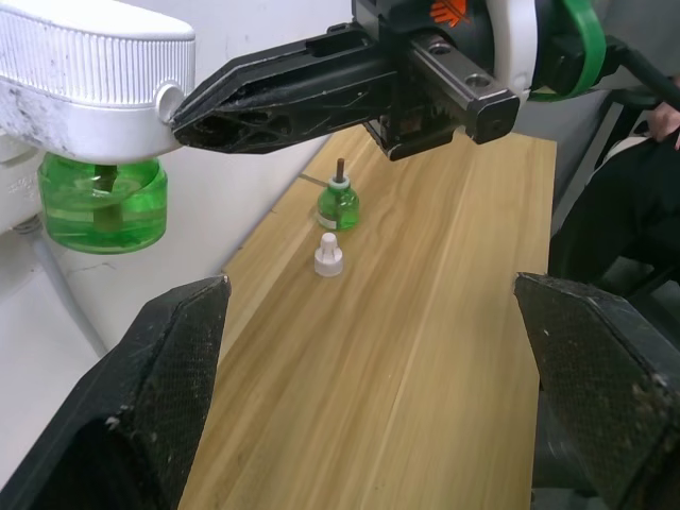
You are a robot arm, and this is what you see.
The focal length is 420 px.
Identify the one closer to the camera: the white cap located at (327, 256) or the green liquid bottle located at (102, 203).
the green liquid bottle
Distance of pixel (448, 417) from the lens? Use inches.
about 11.7 in
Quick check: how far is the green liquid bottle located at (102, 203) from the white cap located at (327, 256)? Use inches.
about 10.0 in
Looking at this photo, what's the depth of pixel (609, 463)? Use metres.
about 0.069 m
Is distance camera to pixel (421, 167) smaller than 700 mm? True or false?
true
